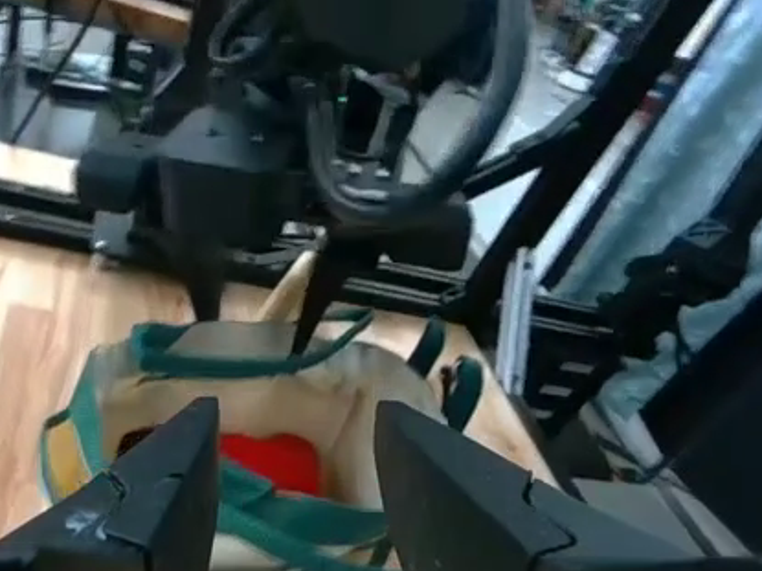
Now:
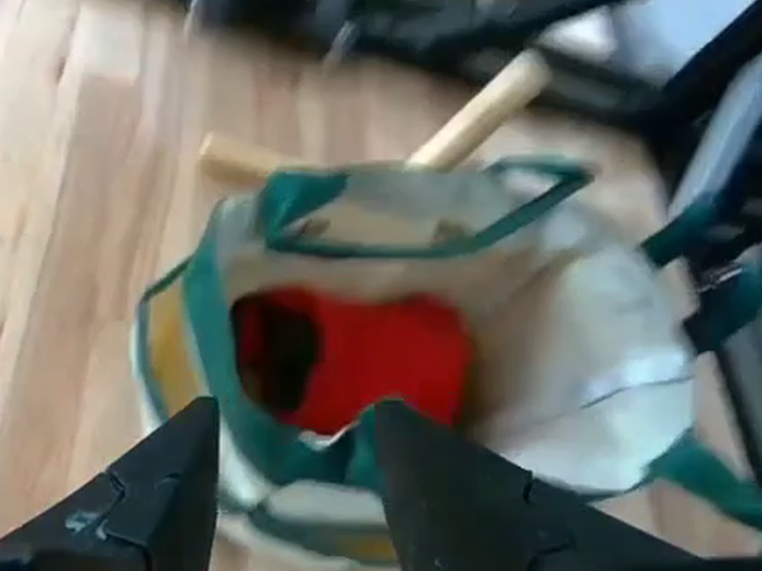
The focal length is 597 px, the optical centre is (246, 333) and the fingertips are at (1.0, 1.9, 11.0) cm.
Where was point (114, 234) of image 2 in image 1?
[30, 417]
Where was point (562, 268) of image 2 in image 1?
[369, 390]
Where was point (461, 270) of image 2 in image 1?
[302, 405]
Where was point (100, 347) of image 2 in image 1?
[17, 502]
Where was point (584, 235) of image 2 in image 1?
[376, 363]
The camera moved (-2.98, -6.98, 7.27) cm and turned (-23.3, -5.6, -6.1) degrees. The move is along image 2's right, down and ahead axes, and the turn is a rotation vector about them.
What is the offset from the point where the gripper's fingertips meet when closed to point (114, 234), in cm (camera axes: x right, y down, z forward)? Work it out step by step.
Same point in image 1: (30, 417)
Lens distortion: small
Without the rotation = (30, 417) rotated by (23.3, 5.6, 6.1) degrees = (94, 150)
Shift in y = 150 − 234 = -84 px
Pixels from centre = 150 − 333 = -183 px
Depth = (focal length × move down − pixels from centre × move ahead) / shift = (597 × (-6.98) − (-183) × 7.27) / (-84) = (-4167.06 − (-1330.41)) / (-84) = -2836.65 / (-84) = 33.8 cm
Right of the camera = (x − centre x) × depth / focal length = (114 − 246) × 33.8 / 597 = -7.5 cm
Down from the camera = (y − centre y) × depth / focal length = (234 − 333) × 33.8 / 597 = -5.6 cm
From the fingertips = (right, down, depth) − fingertips = (-7.5, -5.6, 33.8) − (1.0, 1.9, 11.0) = (-8.5, -7.5, 22.8) cm
Would closing now pinch that exact spot? no
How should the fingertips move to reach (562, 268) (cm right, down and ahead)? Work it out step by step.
Same point in image 1: (369, 390)
Lens distortion: small
Without the rotation = (369, 390) rotated by (23.3, 5.6, 6.1) degrees = (445, 157)
Shift in x = 445 − 562 = -117 px
Pixels from centre = 445 − 246 = 199 px
Depth = (focal length × move right − pixels from centre × move ahead) / shift = (597 × (-2.98) − 199 × 7.27) / (-117) = (-1779.06 − 1446.73) / (-117) = -3225.79 / (-117) = 27.6 cm
Right of the camera ≈ 14.8 cm
Down from the camera ≈ -3.0 cm
From the fingertips = (right, down, depth) − fingertips = (14.8, -3.0, 27.6) − (1.0, 1.9, 11.0) = (13.8, -4.9, 16.6) cm
Would closing now pinch that exact spot? no
